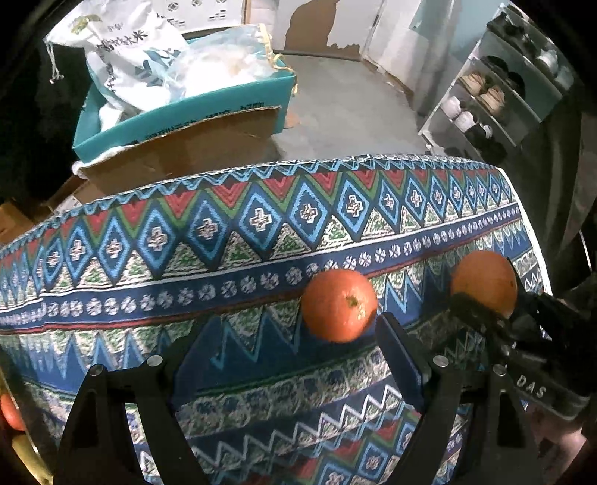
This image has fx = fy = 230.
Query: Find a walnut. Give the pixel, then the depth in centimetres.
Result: I don't see any walnut in this image.
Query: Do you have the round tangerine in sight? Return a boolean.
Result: true
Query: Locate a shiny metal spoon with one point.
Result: I'd need a view that shows the shiny metal spoon, and this one doesn't.
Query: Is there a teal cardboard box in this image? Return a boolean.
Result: true
